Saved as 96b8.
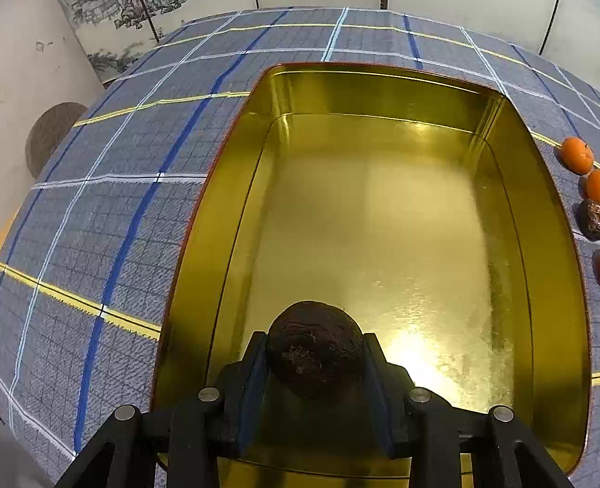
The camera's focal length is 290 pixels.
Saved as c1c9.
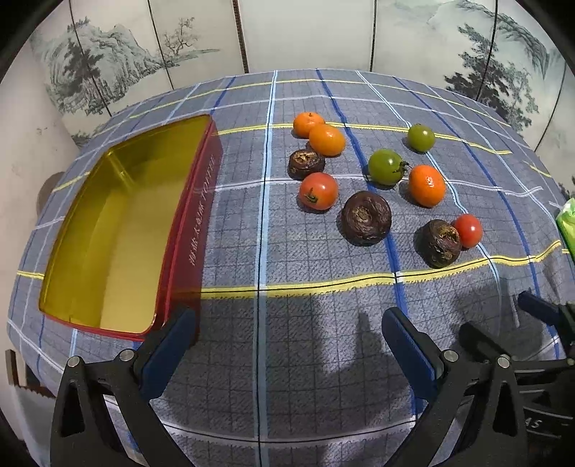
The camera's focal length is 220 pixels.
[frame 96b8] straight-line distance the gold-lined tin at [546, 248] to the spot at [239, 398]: 6.4in
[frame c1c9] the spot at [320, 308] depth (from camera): 5.8in
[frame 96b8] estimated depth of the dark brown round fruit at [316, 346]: 3.9in
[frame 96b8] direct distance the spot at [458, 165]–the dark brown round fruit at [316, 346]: 6.4in
